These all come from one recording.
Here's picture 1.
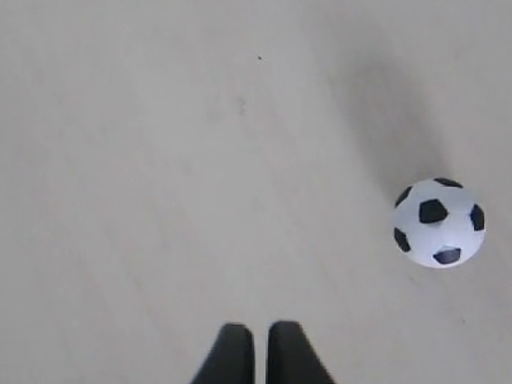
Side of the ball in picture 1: right.
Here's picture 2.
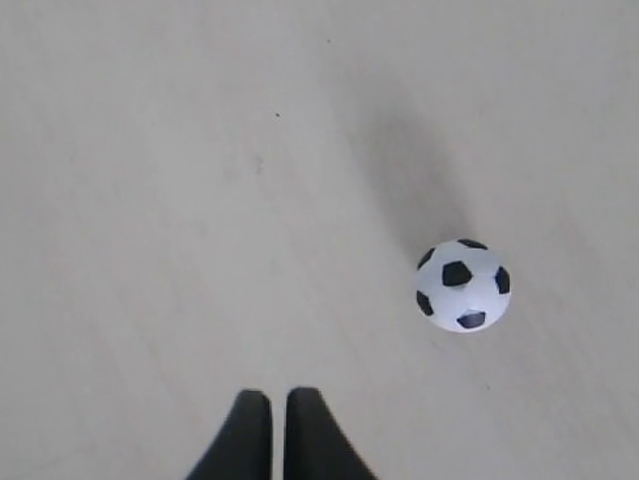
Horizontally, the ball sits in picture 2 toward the right.
